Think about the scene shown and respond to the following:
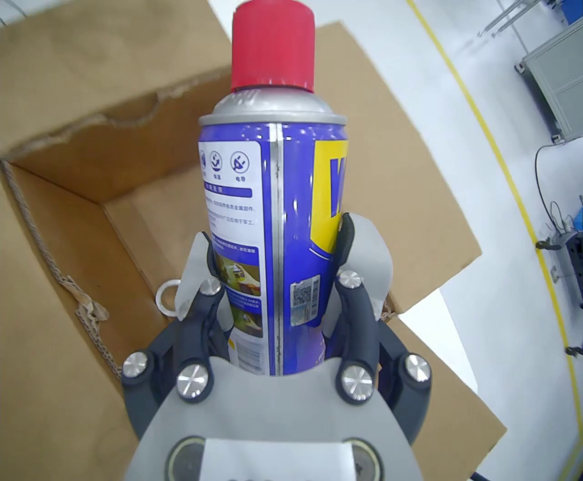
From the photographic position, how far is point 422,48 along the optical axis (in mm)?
1528

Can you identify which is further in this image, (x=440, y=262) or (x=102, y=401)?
(x=440, y=262)

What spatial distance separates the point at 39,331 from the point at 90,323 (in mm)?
31

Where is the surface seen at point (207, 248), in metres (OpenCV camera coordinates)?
(-0.035, 0.007, 0.105)

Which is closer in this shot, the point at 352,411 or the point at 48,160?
the point at 352,411

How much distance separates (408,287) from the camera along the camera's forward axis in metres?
0.214

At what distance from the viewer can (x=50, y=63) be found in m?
0.168

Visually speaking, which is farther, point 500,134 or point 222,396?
point 500,134

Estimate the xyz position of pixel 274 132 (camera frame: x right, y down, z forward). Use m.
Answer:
(-0.002, -0.033, 0.070)

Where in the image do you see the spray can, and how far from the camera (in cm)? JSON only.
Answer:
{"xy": [277, 191], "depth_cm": 7.7}

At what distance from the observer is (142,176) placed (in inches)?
11.51

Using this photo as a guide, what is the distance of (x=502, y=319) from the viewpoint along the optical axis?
129.0 centimetres

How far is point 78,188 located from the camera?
0.243 meters

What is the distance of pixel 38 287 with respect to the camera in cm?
14.9

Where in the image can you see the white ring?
(165, 298)

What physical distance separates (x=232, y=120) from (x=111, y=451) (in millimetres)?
239

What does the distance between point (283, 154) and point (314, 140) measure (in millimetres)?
13

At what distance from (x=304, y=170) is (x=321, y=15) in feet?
6.155

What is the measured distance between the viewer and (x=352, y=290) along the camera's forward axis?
79 millimetres
